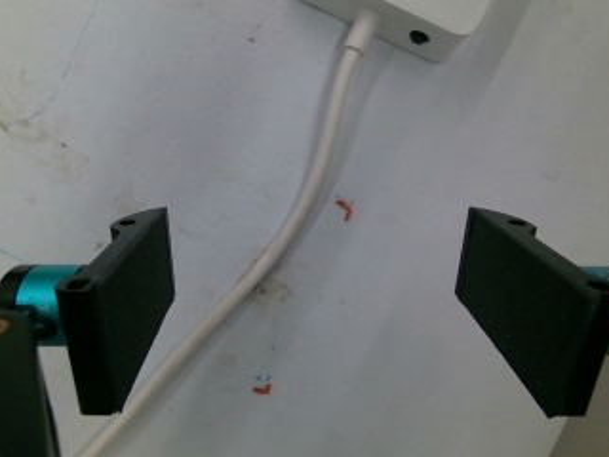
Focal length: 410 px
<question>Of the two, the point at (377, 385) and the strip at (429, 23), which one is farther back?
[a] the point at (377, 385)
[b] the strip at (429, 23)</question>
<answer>a</answer>
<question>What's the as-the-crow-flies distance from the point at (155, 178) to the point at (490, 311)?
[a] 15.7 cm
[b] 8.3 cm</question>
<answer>a</answer>
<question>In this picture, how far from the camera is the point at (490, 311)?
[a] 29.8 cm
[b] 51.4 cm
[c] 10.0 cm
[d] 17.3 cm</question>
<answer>c</answer>
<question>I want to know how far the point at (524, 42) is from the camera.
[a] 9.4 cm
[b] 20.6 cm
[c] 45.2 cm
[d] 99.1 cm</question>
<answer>b</answer>
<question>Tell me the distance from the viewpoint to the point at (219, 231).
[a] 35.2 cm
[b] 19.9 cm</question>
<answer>b</answer>
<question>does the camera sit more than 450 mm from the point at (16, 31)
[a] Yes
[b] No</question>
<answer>b</answer>
